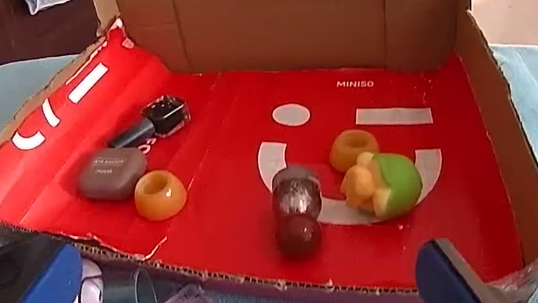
**Question:** If the arm adds an item to the left end of the row formed by the yellow-green toy and the dark glittery bottle at (297, 203), which one does it go next to, the yellow-green toy or the dark glittery bottle at (297, 203)?
**Answer:** The dark glittery bottle.

**Question:** Sweeping the yellow-green toy away from the dark glittery bottle at (297, 203) means moving it which way in the image, left or right?
**Answer:** Right.

